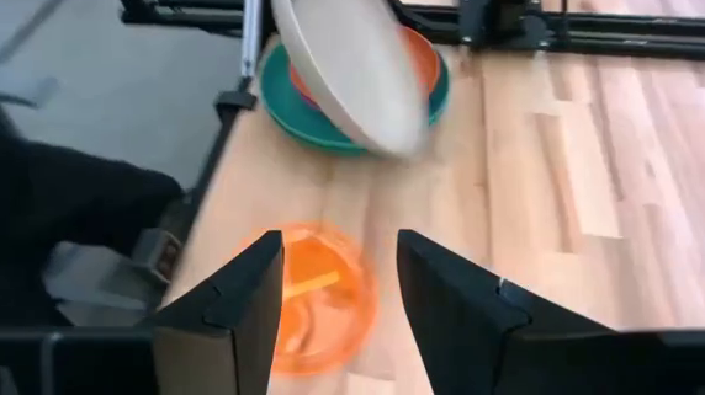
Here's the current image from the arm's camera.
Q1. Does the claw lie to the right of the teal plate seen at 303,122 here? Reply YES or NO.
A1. YES

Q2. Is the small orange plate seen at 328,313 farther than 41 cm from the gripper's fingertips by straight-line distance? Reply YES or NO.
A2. NO

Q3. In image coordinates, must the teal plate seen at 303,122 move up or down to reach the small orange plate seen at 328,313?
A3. down

